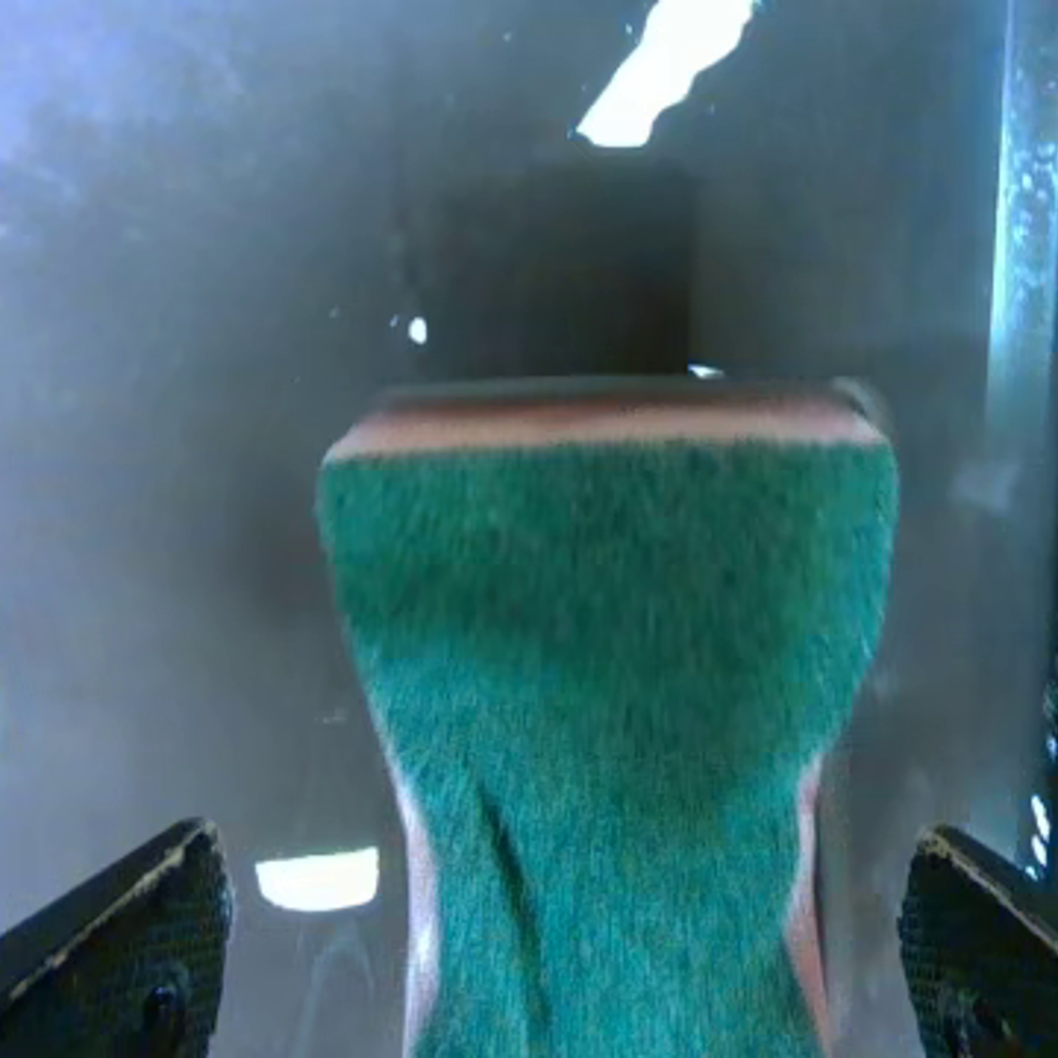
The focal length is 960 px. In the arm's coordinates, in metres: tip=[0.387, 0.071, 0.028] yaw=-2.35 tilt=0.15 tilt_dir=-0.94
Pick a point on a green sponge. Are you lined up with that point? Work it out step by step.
Green sponge: at (612, 598)
Where the gripper would land: (559, 853)
Offset right in the image: about 0.005 m
Offset up in the image: about 0.029 m
Image right, in the arm's axes = (cos(yaw), sin(yaw)) = (cos(-2.35), sin(-2.35)) = (-0.703, -0.711)
Image up, in the arm's axes = (-sin(yaw), cos(yaw)) = (0.711, -0.703)
Move = offset right * image right + offset up * image up = 0.005 * (-0.703, -0.711) + 0.029 * (0.711, -0.703) = (0.017, -0.024) m
New position = tip + move = (0.387, 0.071) + (0.017, -0.024) = (0.404, 0.047) m
Length of the move = sqrt(0.017^2 + (-0.024)^2) = 0.029 m
Lined up (within 0.02 m)? 0.029 >= 0.02, so no
